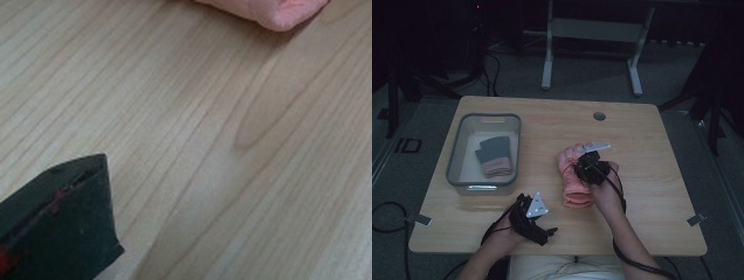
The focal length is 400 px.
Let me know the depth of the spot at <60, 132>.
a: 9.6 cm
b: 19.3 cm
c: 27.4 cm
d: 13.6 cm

d: 13.6 cm

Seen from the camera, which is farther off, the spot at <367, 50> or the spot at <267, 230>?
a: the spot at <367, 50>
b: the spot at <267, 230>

a: the spot at <367, 50>

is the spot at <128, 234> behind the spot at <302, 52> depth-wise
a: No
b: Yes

a: No

